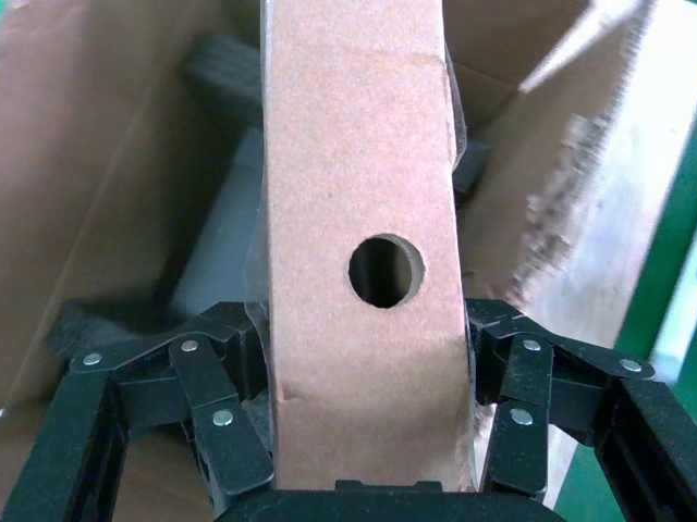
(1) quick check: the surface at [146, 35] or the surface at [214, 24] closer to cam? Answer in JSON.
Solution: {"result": "surface at [146, 35]"}
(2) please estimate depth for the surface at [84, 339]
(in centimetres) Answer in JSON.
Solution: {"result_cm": 38.3}
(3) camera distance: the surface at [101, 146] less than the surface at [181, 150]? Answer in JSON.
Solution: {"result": true}
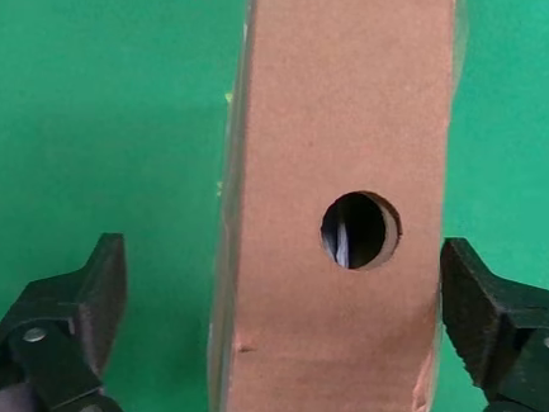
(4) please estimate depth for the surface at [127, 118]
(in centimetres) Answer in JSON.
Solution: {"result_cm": 37.2}
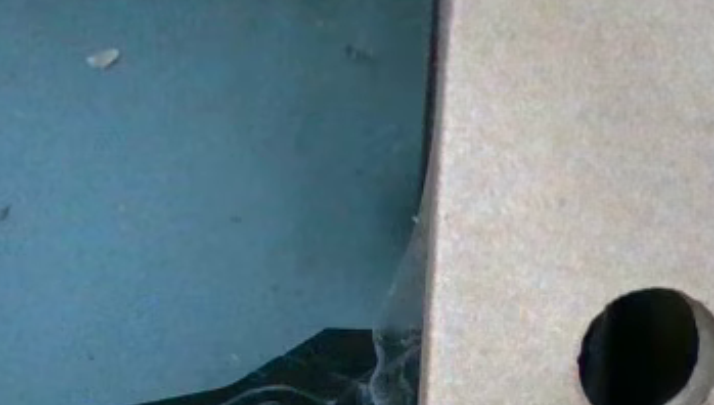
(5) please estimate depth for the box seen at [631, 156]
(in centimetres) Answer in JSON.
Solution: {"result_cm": 11.2}
